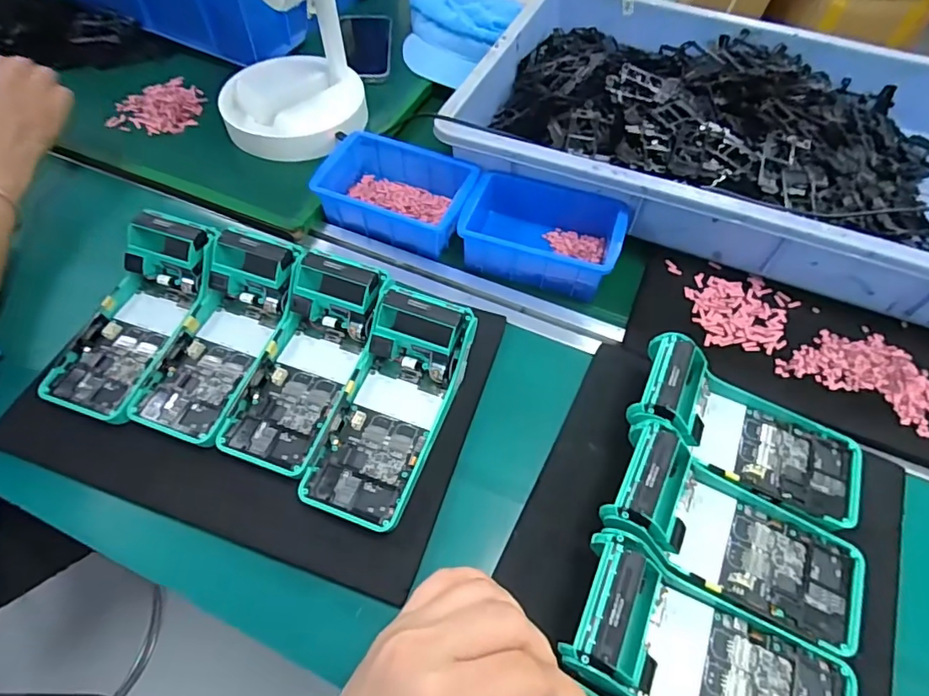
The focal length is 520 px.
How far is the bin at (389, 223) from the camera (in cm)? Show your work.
Endpoints: (316, 171), (458, 221)
Actual size: about 15.5 cm
Size in the image = sqrt((458 - 316)^2 + (221 - 171)^2) = 151 px
Depth = focal length * actual size / size in the image = 520 * 15.5 / 151 = 53.4 cm
